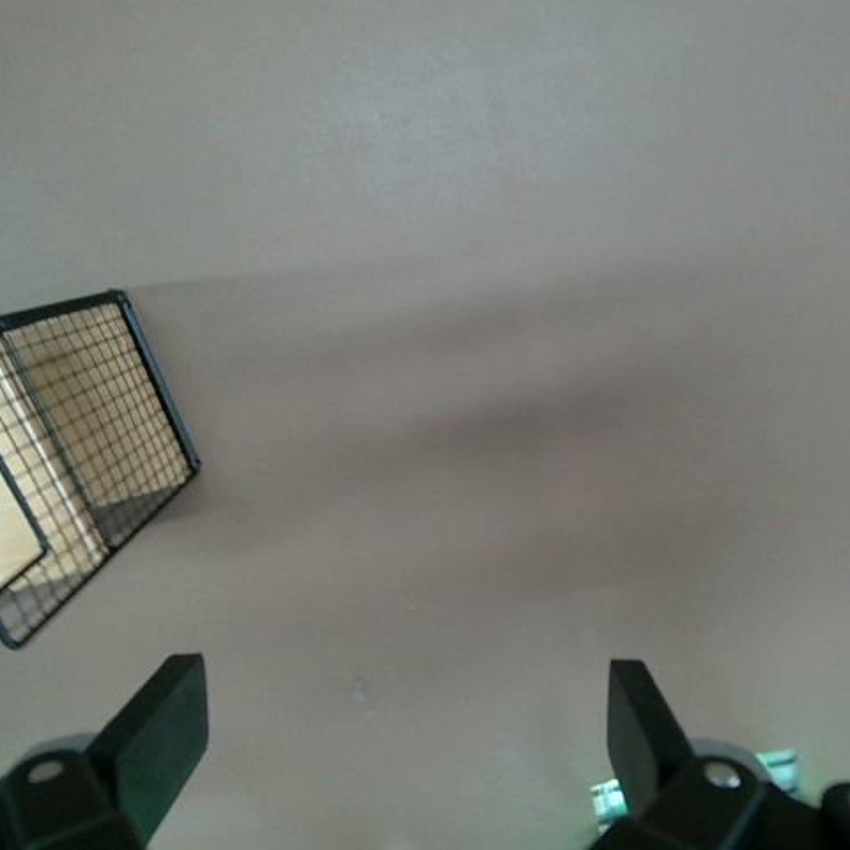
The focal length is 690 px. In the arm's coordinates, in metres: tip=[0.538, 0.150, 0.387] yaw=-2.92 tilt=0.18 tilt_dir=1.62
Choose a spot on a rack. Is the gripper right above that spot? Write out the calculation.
Rack: at (57, 461)
Where the gripper would land: (455, 360)
Gap right in the picture ≈ -0.236 m
Gap up in the picture ≈ -0.030 m
Picture right, in the arm's axes = (cos(yaw), sin(yaw)) = (cos(-2.92), sin(-2.92)) = (-0.976, -0.220)
Picture up, in the arm's axes = (-sin(yaw), cos(yaw)) = (0.220, -0.976)
Move = gap right × picture right + gap up × picture up = -0.236 × (-0.976, -0.220) + (-0.030) × (0.220, -0.976) = (0.224, 0.081) m
New position = tip + move = (0.538, 0.150) + (0.224, 0.081) = (0.762, 0.231) m
Length of the move = √(0.224² + 0.081²) = 0.238 m
Lined up (within 0.02 m)? 0.238 ≥ 0.02, so no
